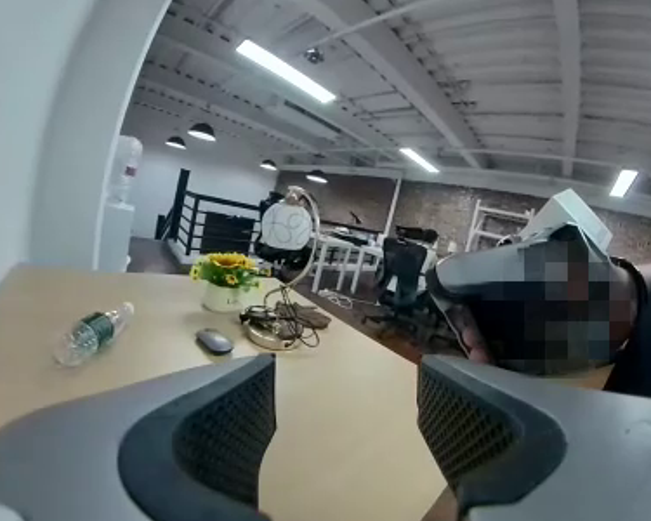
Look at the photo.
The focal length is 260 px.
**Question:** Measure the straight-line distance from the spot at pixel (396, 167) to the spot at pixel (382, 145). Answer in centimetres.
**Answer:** 52.9cm

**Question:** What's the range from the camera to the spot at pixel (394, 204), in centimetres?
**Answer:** 486.8cm

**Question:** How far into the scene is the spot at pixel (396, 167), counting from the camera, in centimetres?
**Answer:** 487.8cm

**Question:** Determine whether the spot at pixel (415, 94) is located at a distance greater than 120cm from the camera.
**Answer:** yep

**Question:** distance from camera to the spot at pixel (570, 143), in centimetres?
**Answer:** 221.7cm

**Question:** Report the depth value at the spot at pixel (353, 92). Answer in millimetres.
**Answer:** 3352mm

